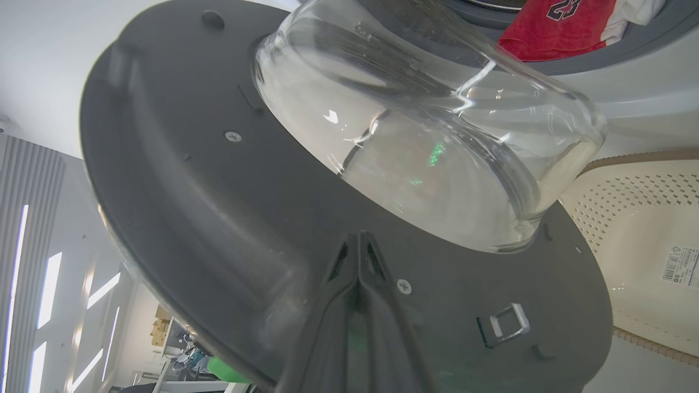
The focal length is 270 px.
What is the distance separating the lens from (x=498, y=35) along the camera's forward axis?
0.323 meters

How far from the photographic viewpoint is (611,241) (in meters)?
0.421

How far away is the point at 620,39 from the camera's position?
228 millimetres

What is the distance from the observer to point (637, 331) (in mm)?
366

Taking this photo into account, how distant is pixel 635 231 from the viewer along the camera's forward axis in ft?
1.319

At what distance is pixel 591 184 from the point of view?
0.399m

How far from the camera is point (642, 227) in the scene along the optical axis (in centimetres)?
39.5

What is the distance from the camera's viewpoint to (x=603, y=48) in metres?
0.242

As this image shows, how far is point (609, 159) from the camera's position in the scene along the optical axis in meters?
0.369
